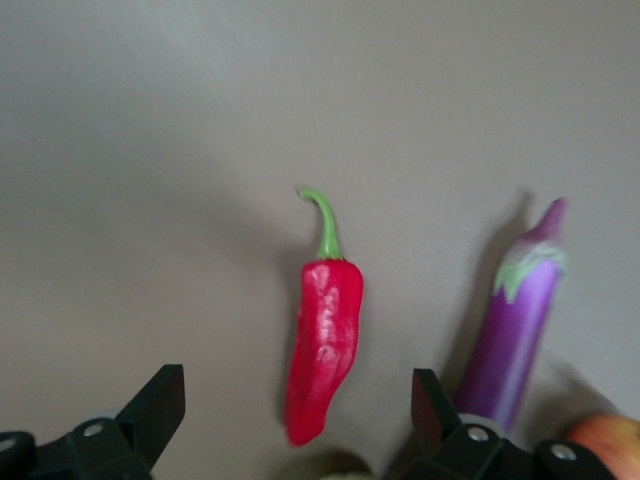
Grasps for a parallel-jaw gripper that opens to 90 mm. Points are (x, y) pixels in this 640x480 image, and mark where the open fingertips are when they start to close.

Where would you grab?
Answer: [[278, 341], [366, 351]]

